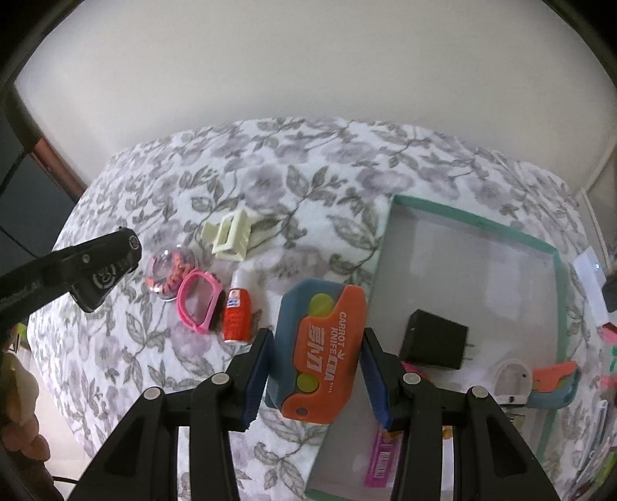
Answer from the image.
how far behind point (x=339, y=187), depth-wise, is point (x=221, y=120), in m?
0.139 metres
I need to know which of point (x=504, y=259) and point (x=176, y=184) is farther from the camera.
point (x=176, y=184)
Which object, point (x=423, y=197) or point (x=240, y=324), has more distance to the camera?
point (x=423, y=197)
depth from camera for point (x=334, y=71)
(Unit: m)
0.287 metres
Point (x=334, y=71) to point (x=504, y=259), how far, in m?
0.375 metres
